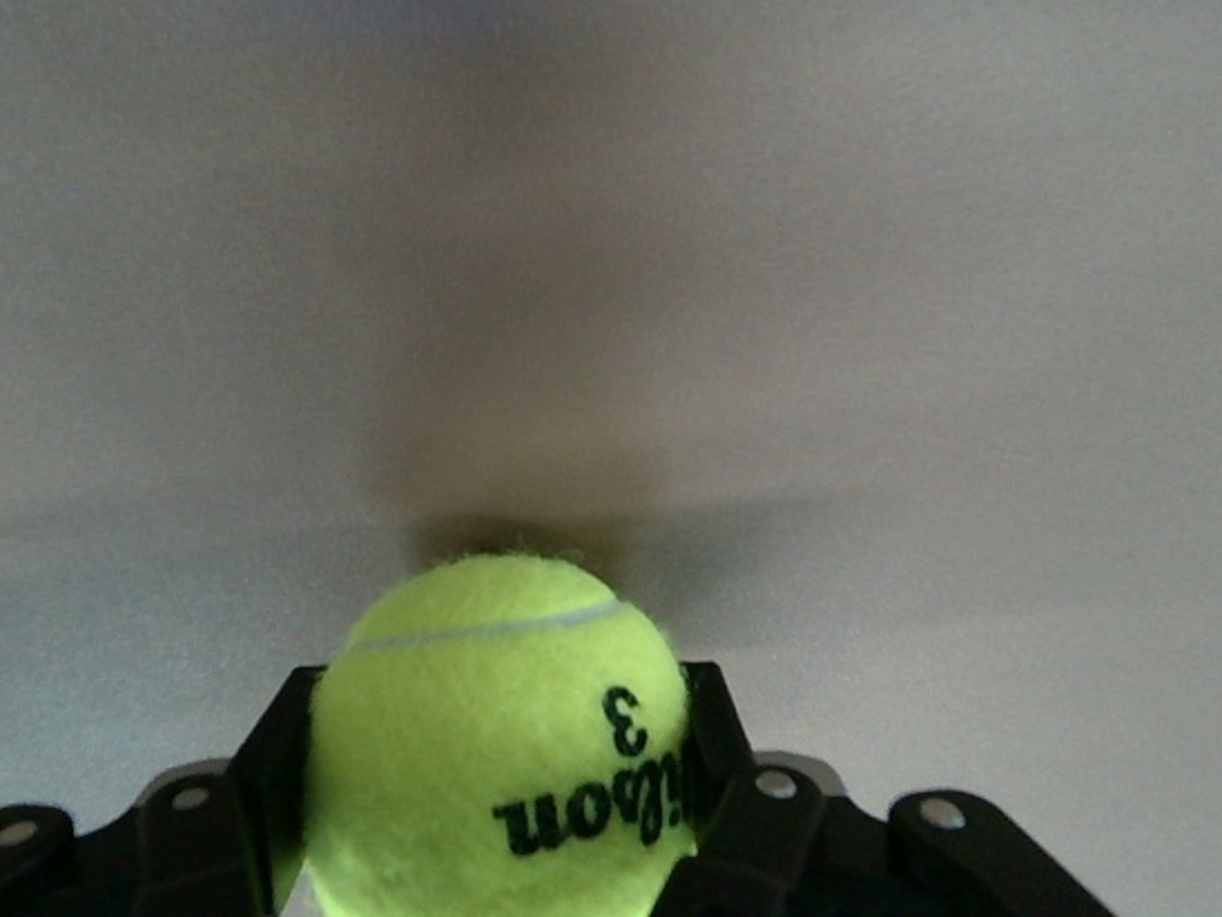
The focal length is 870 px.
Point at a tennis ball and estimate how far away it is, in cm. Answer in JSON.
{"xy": [500, 755], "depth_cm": 10.8}
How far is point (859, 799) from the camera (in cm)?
19.6
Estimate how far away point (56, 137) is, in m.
0.118
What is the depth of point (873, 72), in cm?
11.5
